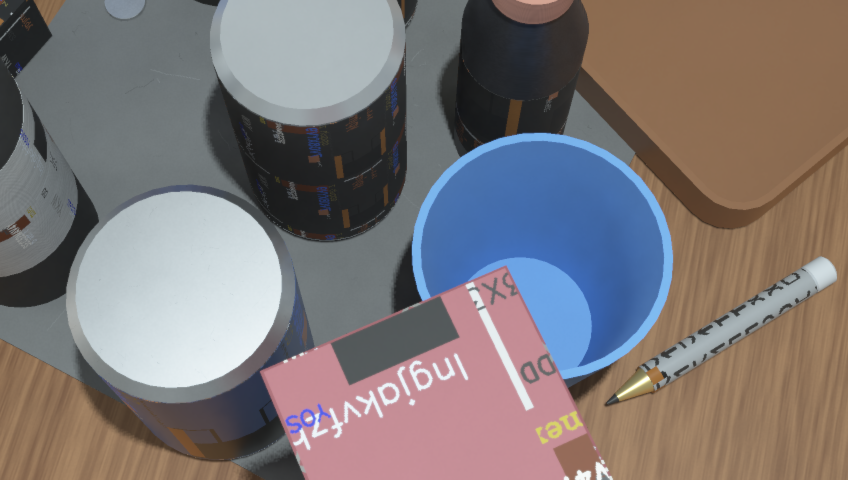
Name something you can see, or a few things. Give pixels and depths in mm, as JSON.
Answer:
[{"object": "marker", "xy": [728, 329], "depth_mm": 526}, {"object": "cup", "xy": [552, 242], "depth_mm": 525}]

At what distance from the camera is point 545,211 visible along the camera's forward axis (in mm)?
506

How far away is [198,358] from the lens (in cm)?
41.7

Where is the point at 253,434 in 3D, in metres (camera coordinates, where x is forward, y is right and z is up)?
(0.485, -0.062, -0.071)

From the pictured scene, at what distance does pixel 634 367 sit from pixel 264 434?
0.151 metres

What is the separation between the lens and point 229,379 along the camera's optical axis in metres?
0.417

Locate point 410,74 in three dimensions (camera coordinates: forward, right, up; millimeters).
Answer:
(573, -6, 72)

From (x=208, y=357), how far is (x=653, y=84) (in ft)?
0.814

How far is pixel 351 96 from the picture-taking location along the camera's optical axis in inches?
17.11

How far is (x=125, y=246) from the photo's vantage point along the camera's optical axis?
0.429 metres

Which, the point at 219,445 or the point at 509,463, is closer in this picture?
the point at 509,463

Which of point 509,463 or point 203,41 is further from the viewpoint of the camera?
point 203,41

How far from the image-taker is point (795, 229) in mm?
553

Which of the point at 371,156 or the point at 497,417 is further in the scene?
the point at 371,156

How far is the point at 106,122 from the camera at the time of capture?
564 mm

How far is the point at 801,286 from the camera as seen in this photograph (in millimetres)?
532

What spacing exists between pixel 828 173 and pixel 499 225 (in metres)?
0.152

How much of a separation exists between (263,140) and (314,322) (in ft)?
0.342
